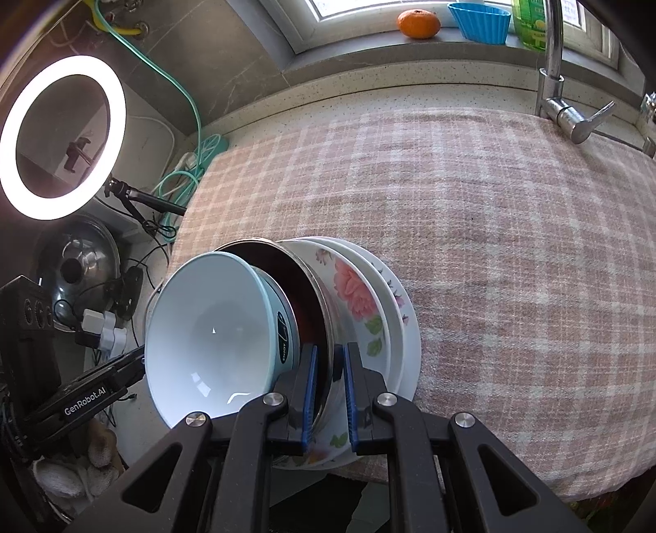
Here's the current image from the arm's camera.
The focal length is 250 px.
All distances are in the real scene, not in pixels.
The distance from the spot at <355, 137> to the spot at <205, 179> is 28 centimetres.
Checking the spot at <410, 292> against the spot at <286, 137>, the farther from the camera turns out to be the spot at <286, 137>.
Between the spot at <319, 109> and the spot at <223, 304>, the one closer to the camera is the spot at <223, 304>.
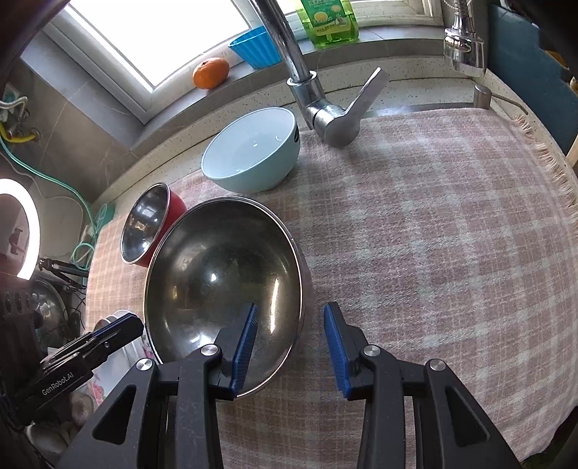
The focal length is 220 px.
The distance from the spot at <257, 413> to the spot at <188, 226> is 18 centimetres.
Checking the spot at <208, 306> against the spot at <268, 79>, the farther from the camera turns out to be the spot at <268, 79>.
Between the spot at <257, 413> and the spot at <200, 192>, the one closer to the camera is the spot at <257, 413>.
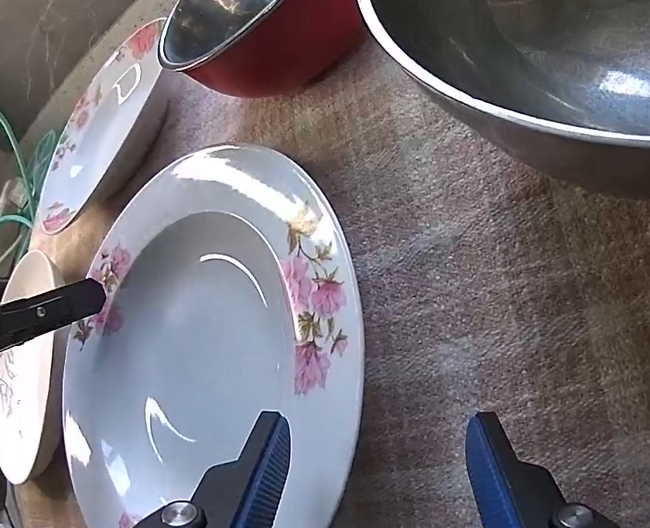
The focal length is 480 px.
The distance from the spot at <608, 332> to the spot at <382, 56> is 15 centimetres.
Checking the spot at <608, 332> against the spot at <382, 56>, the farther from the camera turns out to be the spot at <382, 56>.
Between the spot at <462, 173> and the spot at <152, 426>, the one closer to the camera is the spot at <462, 173>.
